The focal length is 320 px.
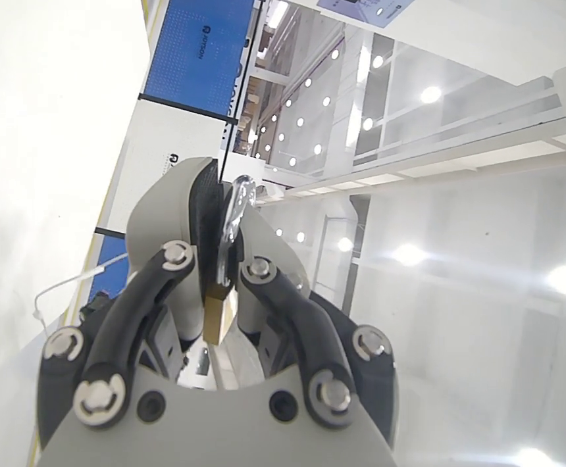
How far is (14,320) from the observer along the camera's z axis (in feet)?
1.186

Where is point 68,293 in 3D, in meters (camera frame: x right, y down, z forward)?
(-0.429, 0.126, 0.584)

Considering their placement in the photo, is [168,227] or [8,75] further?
[8,75]

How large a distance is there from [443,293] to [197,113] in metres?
4.642

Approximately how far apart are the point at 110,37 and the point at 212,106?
3.287 metres

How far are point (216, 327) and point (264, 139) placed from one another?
281.94 inches

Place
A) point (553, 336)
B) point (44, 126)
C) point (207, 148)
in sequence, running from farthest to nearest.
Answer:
point (553, 336), point (207, 148), point (44, 126)

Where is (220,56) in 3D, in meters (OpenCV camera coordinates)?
(-0.700, -2.055, 3.353)

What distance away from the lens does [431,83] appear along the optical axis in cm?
529.9

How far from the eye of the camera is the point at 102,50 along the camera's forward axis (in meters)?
0.367

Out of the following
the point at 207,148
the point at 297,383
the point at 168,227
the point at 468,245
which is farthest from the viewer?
the point at 468,245

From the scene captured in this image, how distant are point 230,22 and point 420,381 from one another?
19.483 feet

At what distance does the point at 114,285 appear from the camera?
10.454 feet

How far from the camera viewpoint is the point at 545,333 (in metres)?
4.698

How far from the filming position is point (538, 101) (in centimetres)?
476.4

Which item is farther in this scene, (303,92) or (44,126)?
(303,92)

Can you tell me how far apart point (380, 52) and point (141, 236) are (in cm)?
662.4

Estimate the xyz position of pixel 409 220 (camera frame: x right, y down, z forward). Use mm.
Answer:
(2151, -240, 5837)

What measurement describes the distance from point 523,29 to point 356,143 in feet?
9.952

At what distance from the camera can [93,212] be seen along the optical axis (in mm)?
584

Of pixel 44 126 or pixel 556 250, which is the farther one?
pixel 556 250

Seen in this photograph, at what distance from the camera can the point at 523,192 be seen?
5.012 m

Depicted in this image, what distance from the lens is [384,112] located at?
5.869 m
